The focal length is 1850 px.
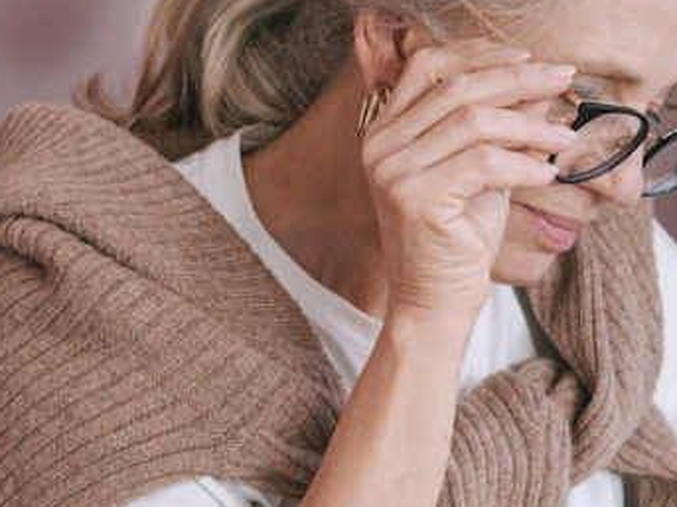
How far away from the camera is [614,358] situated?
55.2 inches

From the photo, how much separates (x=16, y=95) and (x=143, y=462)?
0.73m

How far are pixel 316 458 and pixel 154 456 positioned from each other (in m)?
0.13

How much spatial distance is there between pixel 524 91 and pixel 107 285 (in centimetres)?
30

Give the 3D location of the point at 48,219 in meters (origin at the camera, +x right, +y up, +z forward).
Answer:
(-0.19, 0.02, 1.24)

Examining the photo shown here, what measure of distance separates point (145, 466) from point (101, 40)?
2.68 ft

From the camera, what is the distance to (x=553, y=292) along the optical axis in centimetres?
145

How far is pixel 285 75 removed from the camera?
57.2 inches

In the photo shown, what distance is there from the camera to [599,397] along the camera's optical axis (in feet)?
4.48

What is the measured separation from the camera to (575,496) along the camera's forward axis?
1.41m

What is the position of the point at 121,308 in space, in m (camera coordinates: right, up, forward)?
(-0.14, -0.04, 1.20)

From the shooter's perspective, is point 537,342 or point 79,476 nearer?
point 79,476

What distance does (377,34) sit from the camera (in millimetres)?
1269

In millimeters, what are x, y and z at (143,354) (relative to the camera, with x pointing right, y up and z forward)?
(-125, -65, 1200)

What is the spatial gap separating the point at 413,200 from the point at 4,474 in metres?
0.31

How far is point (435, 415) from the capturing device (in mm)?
1166

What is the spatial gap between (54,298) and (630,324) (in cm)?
46

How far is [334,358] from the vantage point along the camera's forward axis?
1.37 m

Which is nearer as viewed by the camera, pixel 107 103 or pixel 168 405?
pixel 168 405

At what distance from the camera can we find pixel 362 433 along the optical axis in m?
1.16
